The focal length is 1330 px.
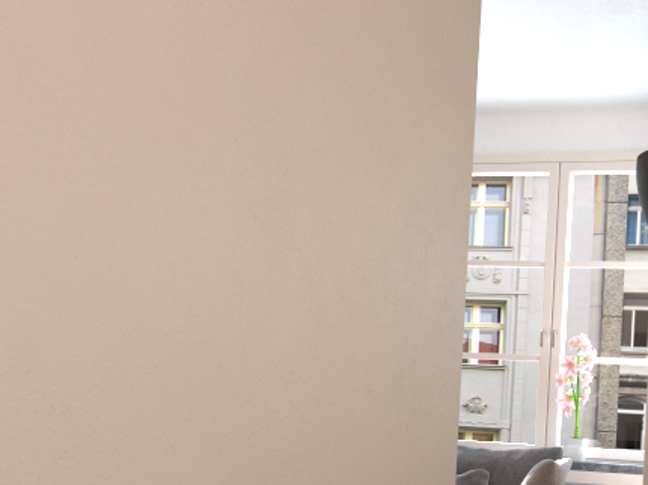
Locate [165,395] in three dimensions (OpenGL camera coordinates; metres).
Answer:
(-0.09, -0.09, -0.77)

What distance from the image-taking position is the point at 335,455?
1.00 metres

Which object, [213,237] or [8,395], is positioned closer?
[8,395]

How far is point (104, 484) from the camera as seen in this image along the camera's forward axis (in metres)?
0.71

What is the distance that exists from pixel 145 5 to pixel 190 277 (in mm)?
159

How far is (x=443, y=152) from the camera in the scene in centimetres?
124

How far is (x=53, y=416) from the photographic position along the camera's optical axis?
0.67m

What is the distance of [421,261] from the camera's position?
1.18m

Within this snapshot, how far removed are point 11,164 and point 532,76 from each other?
6493mm

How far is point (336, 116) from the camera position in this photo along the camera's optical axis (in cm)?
101

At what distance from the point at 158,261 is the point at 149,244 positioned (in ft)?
0.05

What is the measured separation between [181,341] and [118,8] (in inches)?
7.6

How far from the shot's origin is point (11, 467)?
2.09 feet

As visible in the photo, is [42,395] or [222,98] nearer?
[42,395]

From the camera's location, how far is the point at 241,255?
2.83 ft

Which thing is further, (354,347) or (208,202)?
(354,347)

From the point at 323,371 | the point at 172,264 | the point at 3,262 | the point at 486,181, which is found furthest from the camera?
the point at 486,181

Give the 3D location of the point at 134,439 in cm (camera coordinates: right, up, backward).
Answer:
(-11, -11, -74)

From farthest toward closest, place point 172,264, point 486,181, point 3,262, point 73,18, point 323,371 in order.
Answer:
point 486,181, point 323,371, point 172,264, point 73,18, point 3,262

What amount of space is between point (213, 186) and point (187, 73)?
72 millimetres

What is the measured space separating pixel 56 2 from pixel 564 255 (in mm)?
6905

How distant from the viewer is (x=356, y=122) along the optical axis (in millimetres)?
1043

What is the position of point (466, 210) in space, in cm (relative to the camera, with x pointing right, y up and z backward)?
(14, 3, -131)
